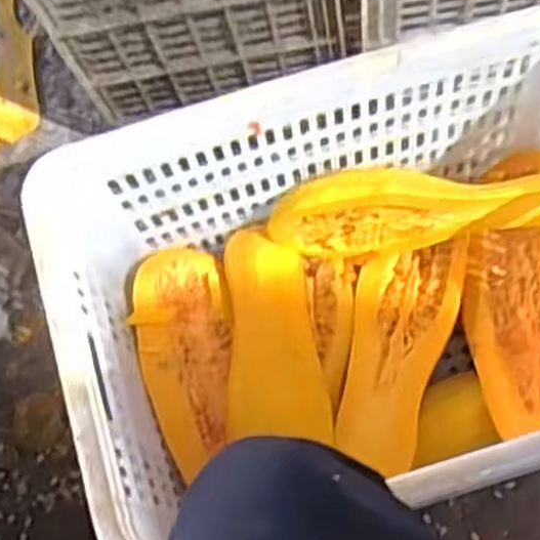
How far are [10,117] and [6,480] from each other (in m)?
0.452

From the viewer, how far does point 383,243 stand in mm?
820

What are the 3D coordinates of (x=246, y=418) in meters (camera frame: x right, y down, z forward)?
(-0.023, 0.149, 0.755)

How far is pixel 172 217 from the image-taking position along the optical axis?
79.3 cm

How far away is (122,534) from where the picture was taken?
56.1 centimetres

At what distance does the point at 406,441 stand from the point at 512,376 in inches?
5.28

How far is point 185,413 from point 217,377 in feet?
0.202

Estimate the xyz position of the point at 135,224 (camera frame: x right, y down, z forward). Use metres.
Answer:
(-0.129, -0.040, 0.792)

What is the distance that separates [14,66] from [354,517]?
0.857m

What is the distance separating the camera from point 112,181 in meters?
0.719

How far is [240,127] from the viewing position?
0.697m

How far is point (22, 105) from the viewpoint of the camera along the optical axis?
3.419 feet

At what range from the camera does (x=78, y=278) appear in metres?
0.693

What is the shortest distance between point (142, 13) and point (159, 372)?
13.75 inches

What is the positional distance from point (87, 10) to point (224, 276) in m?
0.282

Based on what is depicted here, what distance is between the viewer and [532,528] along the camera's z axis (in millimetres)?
774

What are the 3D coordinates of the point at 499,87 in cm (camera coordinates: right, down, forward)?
(21.7, -16.8, 73.2)

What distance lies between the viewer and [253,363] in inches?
30.45
